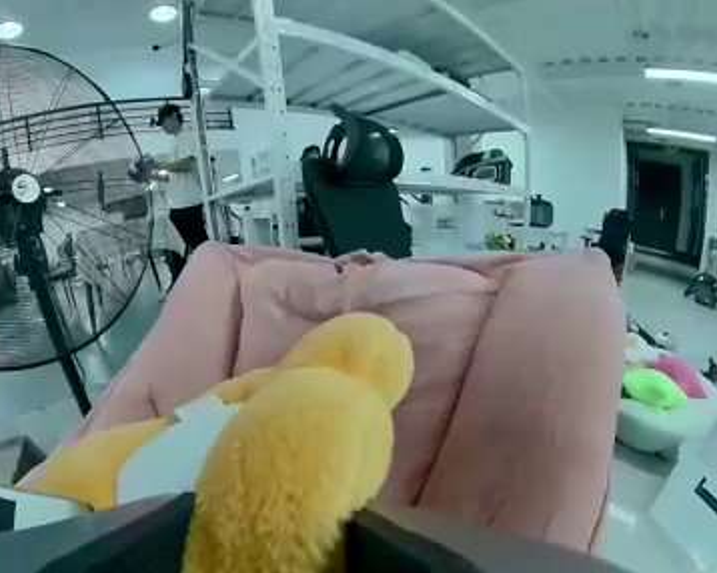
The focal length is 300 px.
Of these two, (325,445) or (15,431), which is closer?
(325,445)

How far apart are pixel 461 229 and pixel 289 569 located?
2200 millimetres

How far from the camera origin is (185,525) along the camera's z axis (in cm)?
6.9

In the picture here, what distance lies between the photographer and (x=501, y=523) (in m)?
0.19

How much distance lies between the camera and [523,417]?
245 millimetres

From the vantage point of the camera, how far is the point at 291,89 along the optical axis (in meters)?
1.25

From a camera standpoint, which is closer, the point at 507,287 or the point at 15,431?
the point at 507,287

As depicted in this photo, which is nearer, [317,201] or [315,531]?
[315,531]

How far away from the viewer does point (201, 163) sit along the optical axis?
112.1 cm

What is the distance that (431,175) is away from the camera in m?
1.26

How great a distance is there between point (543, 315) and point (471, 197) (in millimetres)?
2019

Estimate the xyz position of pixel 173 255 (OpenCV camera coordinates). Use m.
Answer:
(-1.330, -0.275, 1.956)

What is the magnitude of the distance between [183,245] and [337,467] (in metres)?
2.34

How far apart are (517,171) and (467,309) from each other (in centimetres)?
229.2

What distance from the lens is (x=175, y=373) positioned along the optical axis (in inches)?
16.06

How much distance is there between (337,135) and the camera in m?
0.69

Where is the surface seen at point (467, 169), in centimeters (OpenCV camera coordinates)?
(73.5, -77.1, 204.7)

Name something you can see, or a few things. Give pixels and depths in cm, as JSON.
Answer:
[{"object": "orange flower pillow", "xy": [291, 429], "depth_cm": 8.9}]
